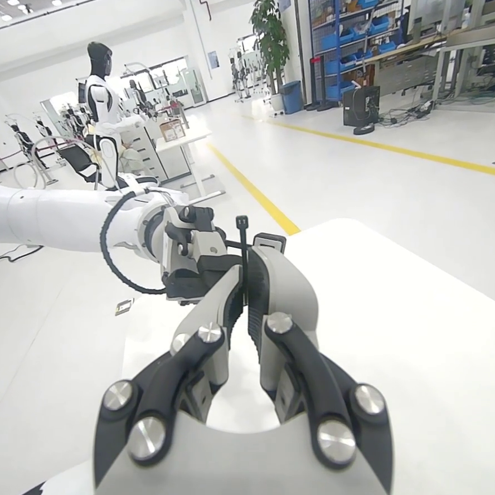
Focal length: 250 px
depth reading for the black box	10 feet
